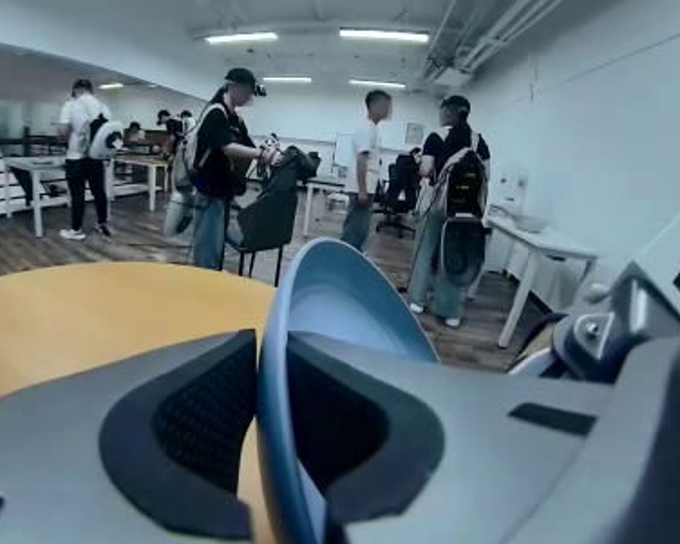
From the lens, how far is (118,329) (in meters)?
0.406

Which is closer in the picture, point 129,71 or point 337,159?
point 129,71

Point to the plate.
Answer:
(335,309)

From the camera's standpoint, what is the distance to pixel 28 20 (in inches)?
33.69

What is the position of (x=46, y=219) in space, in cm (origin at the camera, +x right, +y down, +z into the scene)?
(-334.5, -38.9, 198.1)

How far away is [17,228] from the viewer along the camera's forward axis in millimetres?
1589

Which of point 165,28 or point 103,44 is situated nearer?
point 103,44

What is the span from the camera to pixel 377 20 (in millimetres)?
3518

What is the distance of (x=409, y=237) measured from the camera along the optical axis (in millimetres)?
4289

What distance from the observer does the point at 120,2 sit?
1.852m

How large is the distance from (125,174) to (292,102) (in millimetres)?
4023

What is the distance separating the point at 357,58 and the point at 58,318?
6857 millimetres

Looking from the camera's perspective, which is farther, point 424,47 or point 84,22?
point 424,47

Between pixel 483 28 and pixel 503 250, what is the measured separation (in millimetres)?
3264

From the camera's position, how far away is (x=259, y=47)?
4.390 metres

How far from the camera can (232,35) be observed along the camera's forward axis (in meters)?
2.892

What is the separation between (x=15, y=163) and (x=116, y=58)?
2457mm

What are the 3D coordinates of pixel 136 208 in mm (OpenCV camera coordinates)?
(-2868, -787, 3117)
